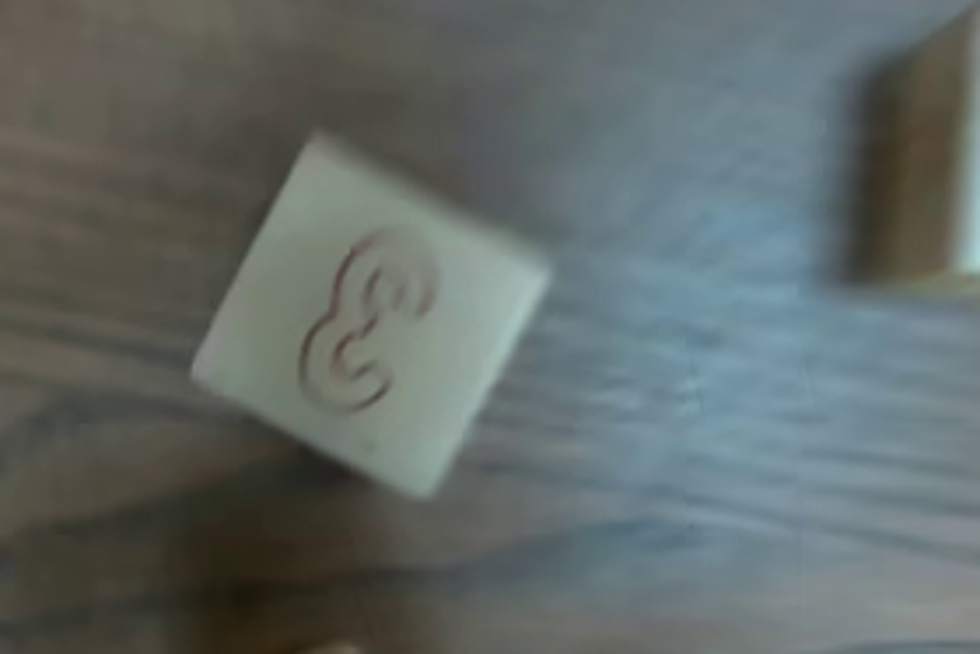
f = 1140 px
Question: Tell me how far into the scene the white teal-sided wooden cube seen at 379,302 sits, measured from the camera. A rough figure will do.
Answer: approximately 0.12 m

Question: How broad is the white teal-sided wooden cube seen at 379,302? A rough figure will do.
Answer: approximately 0.03 m

